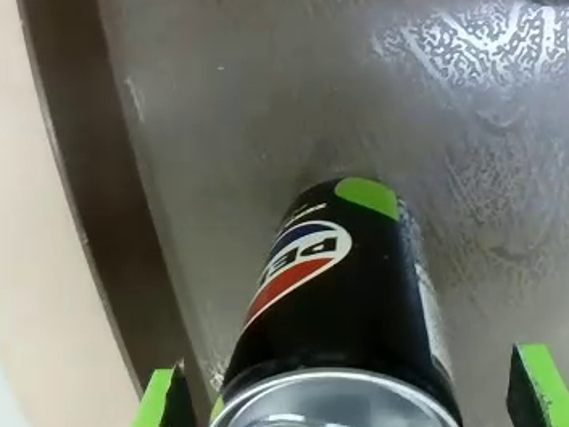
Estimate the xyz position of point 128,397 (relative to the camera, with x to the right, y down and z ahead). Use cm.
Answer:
(-7.4, 8.6, 25.8)

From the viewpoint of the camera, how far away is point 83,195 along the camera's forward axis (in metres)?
0.205

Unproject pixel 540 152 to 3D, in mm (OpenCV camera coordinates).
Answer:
(92, -22, 196)

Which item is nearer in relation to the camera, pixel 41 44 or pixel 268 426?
pixel 268 426

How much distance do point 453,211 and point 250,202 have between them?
0.246 ft

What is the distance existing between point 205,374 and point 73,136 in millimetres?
116

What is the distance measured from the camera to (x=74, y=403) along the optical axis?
0.872 feet

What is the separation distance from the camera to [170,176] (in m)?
0.216

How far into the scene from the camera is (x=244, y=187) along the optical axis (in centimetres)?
21.5

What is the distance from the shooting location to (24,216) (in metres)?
0.231

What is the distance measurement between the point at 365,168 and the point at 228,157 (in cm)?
5.0

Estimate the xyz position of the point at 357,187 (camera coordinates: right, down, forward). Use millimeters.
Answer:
(23, -8, 187)

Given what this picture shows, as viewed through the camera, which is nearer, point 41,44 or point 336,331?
point 336,331

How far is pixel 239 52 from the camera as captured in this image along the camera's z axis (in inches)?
7.76

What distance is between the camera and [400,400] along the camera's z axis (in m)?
0.098

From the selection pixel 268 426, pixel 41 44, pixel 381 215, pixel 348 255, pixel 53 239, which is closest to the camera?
pixel 268 426

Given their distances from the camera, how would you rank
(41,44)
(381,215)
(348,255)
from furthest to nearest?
(41,44)
(381,215)
(348,255)

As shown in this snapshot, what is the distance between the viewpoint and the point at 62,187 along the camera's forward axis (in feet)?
0.733

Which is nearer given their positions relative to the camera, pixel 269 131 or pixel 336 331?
pixel 336 331

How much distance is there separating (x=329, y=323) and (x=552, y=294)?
13.9cm

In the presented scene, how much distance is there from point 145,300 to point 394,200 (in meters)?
0.105

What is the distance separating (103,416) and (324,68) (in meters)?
0.194

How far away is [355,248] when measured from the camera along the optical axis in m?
0.148
